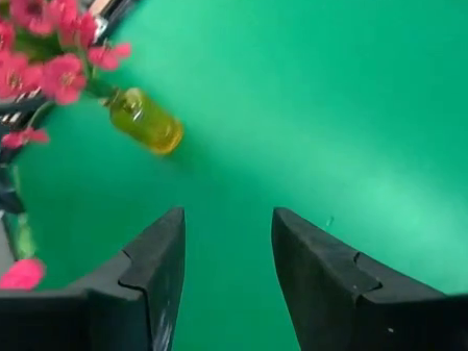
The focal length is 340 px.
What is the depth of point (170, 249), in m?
0.076
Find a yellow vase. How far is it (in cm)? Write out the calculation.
Location: (138, 117)
Edge pixels: (131, 136), (157, 104)
Apparent span = √((157 − 131)² + (136 − 104)²) = 41 px
True span ≈ 5.7 cm
Depth = focal length × true span ÷ apparent span = 340 × 5.7 ÷ 41 = 47.3 cm
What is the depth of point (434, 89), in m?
0.351
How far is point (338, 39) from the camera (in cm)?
43.6
